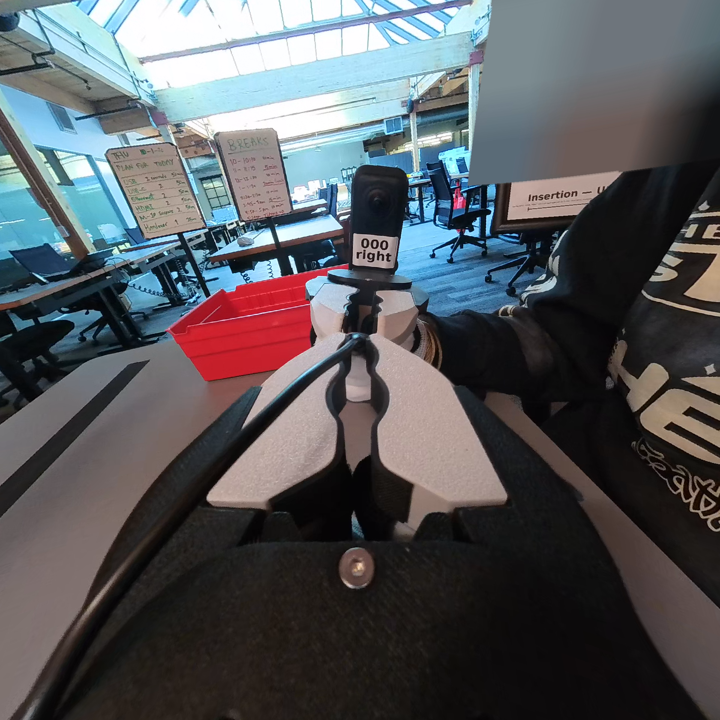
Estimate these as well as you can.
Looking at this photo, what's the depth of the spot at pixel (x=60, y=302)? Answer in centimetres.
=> Measured from the camera, the spot at pixel (x=60, y=302) is 193.4 cm away.
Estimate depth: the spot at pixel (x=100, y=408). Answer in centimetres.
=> The range from the camera to the spot at pixel (x=100, y=408) is 49.1 cm.
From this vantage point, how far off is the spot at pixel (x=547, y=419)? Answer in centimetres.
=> The camera is separated from the spot at pixel (x=547, y=419) by 38.9 cm.
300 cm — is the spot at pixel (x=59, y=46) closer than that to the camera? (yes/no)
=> No.
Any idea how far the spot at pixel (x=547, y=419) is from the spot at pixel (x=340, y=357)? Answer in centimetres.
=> The spot at pixel (x=547, y=419) and the spot at pixel (x=340, y=357) are 38.4 cm apart.
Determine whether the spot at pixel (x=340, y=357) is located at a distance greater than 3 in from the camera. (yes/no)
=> Yes.
